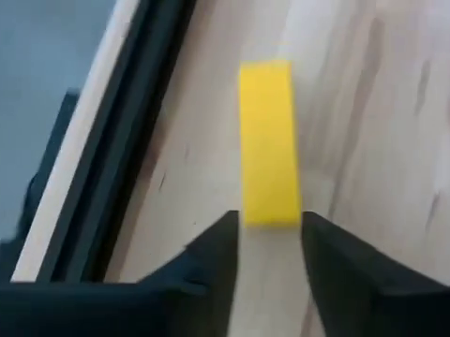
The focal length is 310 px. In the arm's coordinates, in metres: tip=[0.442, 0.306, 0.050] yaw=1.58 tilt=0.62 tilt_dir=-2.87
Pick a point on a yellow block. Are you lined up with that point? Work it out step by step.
Yellow block: pixel (269, 140)
Spot straight below the gripper: (271, 224)
Gap right in the image ~ 0.001 m
Gap up in the image ~ 0.026 m
Image right, in the arm's axes = (cos(yaw), sin(yaw)) = (cos(1.58), sin(1.58)) = (-0.009, 1.000)
Image up, in the arm's axes = (-sin(yaw), cos(yaw)) = (-1.000, -0.009)
Move = gap right * image right + gap up * image up = 0.001 * (-0.009, 1.000) + 0.026 * (-1.000, -0.009) = (-0.026, 0.001) m
New position = tip + move = (0.442, 0.306) + (-0.026, 0.001) = (0.416, 0.307) m
Distance to move = sqrt((-0.026)**2 + 0.001**2) = 0.026 m
Lined up (within 0.02 m)? 0.026 >= 0.02, so no
